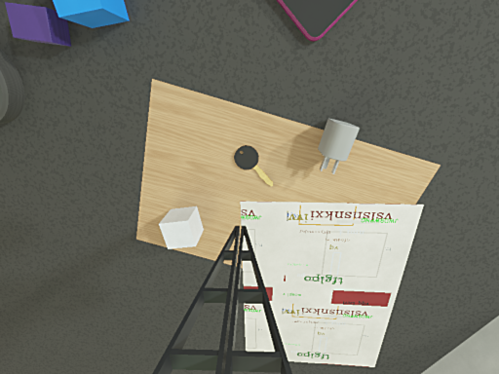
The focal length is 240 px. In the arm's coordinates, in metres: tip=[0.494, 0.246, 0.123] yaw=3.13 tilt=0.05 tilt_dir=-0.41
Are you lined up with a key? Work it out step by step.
Key: pixel (249, 161)
Spot straight below the gripper: (252, 168)
Offset right in the picture ≈ -0.003 m
Offset up in the picture ≈ 0.010 m
Picture right, in the arm's axes = (cos(yaw), sin(yaw)) = (cos(3.13), sin(3.13)) = (-1.000, 0.012)
Picture up, in the arm's axes = (-sin(yaw), cos(yaw)) = (-0.012, -1.000)
Move = offset right · picture right + offset up · picture up = -0.003 · (-1.000, 0.012) + 0.010 · (-0.012, -1.000) = (0.003, -0.010) m
Goal = tip + move = (0.494, 0.246) + (0.003, -0.010) = (0.497, 0.236) m
Distance to move = √(0.003² + (-0.010)²) = 0.010 m
Lined up (within 0.02 m)? 0.010 < 0.02, so yes
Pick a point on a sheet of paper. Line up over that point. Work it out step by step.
Sheet of paper: pixel (326, 276)
Spot straight below the gripper: (252, 168)
Offset right in the picture ≈ 0.100 m
Offset up in the picture ≈ -0.151 m
Picture right, in the arm's axes = (cos(yaw), sin(yaw)) = (cos(3.13), sin(3.13)) = (-1.000, 0.012)
Picture up, in the arm's axes = (-sin(yaw), cos(yaw)) = (-0.012, -1.000)
Move = offset right · picture right + offset up · picture up = 0.100 · (-1.000, 0.012) + (-0.151) · (-0.012, -1.000) = (-0.098, 0.152) m
Goal = tip + move = (0.494, 0.246) + (-0.098, 0.152) = (0.396, 0.398) m
Distance to move = √((-0.098)² + 0.152²) = 0.181 m
Lined up before the move (within 0.02 m)? 0.181 ≥ 0.02, so no
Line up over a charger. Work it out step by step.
Charger: pixel (336, 142)
Spot straight below the gripper: (252, 168)
Offset right in the picture ≈ 0.078 m
Offset up in the picture ≈ 0.039 m
Picture right, in the arm's axes = (cos(yaw), sin(yaw)) = (cos(3.13), sin(3.13)) = (-1.000, 0.012)
Picture up, in the arm's axes = (-sin(yaw), cos(yaw)) = (-0.012, -1.000)
Move = offset right · picture right + offset up · picture up = 0.078 · (-1.000, 0.012) + 0.039 · (-0.012, -1.000) = (-0.078, -0.038) m
Goal = tip + move = (0.494, 0.246) + (-0.078, -0.038) = (0.416, 0.208) m
Distance to move = √((-0.078)² + (-0.038)²) = 0.087 m
Lined up before the move (within 0.02 m)? 0.087 ≥ 0.02, so no
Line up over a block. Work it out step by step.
Block: pixel (181, 227)
Spot straight below the gripper: (252, 168)
Offset right in the picture ≈ -0.078 m
Offset up in the picture ≈ -0.059 m
Picture right, in the arm's axes = (cos(yaw), sin(yaw)) = (cos(3.13), sin(3.13)) = (-1.000, 0.012)
Picture up, in the arm's axes = (-sin(yaw), cos(yaw)) = (-0.012, -1.000)
Move = offset right · picture right + offset up · picture up = -0.078 · (-1.000, 0.012) + (-0.059) · (-0.012, -1.000) = (0.079, 0.058) m
Goal = tip + move = (0.494, 0.246) + (0.079, 0.058) = (0.573, 0.304) m
Distance to move = √(0.079² + 0.058²) = 0.098 m
Lined up before the move (within 0.02 m)? 0.098 ≥ 0.02, so no
